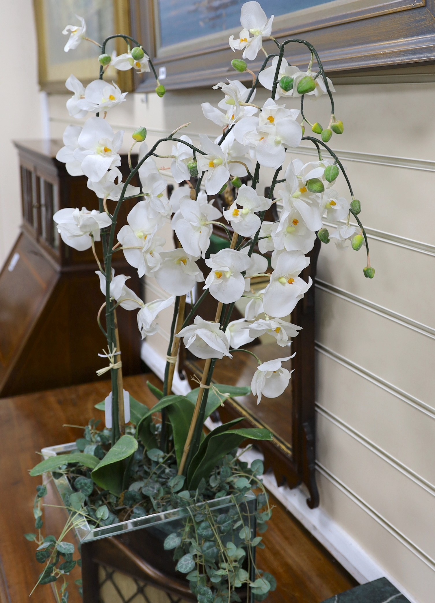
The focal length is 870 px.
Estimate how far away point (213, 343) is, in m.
0.931
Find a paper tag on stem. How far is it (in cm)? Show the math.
Location: (110, 409)
Opposite edges: (106, 426), (129, 394)
Apparent size = √((129 − 106)² + (426 − 394)²) = 39 px
Real size ≈ 5.5 cm
Depth = focal length × real size ÷ apparent size = 870 × 5.5 ÷ 39 = 122.7 cm
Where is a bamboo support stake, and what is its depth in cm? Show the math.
Location: (202, 384)
Opposite edges: (180, 474), (236, 234)
Apparent size = √((236 − 180)² + (474 − 234)²) = 246 px
Real size ≈ 31.0 cm
Depth = focal length × real size ÷ apparent size = 870 × 31.0 ÷ 246 = 109.6 cm
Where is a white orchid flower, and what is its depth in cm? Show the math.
Location: (142, 239)
Opposite edges: (139, 201), (147, 275)
Apparent size = √((147 − 139)² + (275 − 201)²) = 74 px
Real size ≈ 8.6 cm
Depth = focal length × real size ÷ apparent size = 870 × 8.6 ÷ 74 = 101.1 cm
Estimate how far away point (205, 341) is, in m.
0.932
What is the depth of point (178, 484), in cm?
113.1
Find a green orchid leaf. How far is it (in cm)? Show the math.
Location: (220, 450)
Opposite edges: (187, 473), (261, 427)
Apparent size = √((261 − 187)² + (473 − 427)²) = 87 px
Real size ≈ 11.5 cm
Depth = focal length × real size ÷ apparent size = 870 × 11.5 ÷ 87 = 115.0 cm
